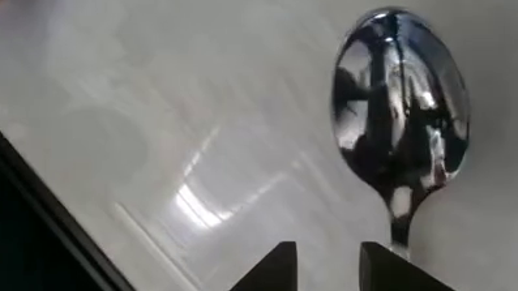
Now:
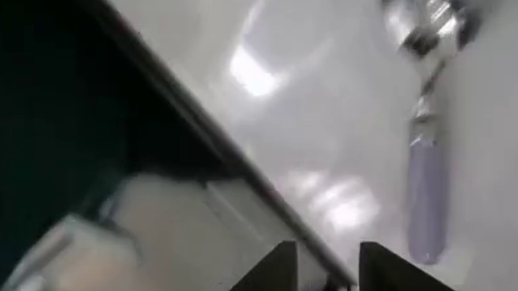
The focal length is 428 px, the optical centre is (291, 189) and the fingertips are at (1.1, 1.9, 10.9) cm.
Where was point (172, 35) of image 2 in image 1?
[105, 173]
